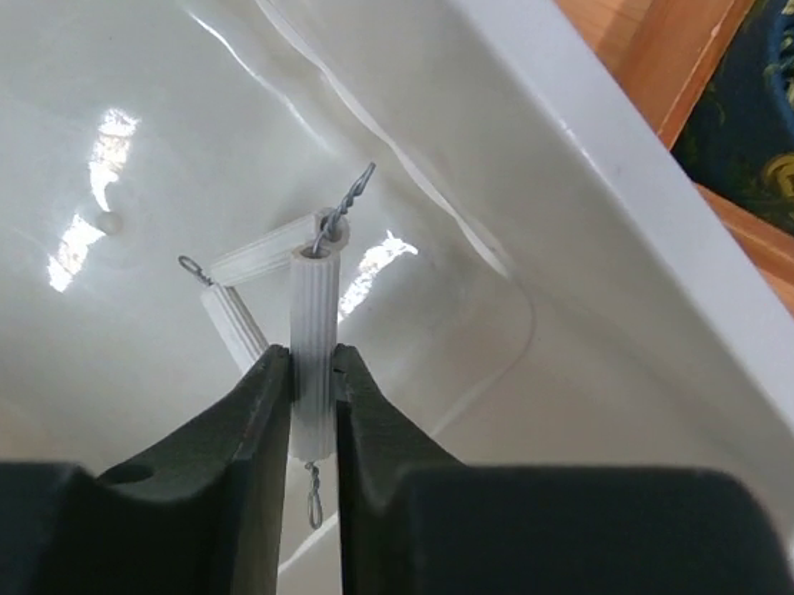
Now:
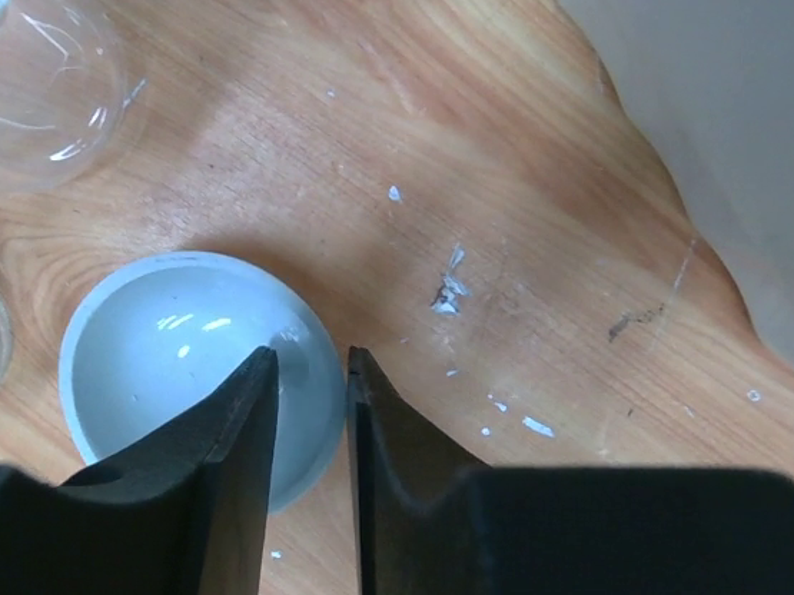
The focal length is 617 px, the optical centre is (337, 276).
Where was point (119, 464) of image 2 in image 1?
on the gripper
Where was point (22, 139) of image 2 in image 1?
out of view
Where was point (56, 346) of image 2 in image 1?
out of view
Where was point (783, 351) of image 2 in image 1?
hidden
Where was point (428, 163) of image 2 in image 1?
out of view
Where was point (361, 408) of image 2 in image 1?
on the gripper
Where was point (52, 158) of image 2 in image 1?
out of view
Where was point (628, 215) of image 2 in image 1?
hidden
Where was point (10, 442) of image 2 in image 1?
out of view
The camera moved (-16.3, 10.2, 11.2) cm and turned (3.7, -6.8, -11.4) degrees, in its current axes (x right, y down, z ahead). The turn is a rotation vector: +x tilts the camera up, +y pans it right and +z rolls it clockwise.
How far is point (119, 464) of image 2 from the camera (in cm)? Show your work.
Match in image 1: it moves with the camera, so can't triangulate
Depth by eye ≈ 7.7 cm
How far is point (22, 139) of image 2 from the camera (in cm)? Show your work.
Match in image 1: out of view, so can't triangulate
Depth by eye ≈ 15.2 cm
